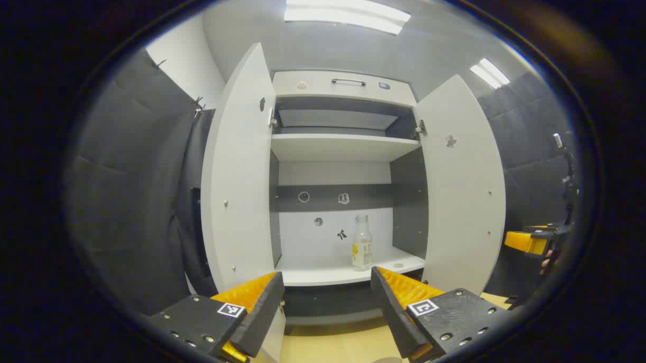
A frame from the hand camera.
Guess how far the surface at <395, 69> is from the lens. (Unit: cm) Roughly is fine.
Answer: 173 cm
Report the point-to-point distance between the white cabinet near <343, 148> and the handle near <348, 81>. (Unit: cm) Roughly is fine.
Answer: 29 cm
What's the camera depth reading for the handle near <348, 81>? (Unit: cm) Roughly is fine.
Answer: 50 cm
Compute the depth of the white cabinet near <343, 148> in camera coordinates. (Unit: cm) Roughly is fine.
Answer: 58 cm
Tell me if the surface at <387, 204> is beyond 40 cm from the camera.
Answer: yes
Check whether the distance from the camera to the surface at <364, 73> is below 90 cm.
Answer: yes
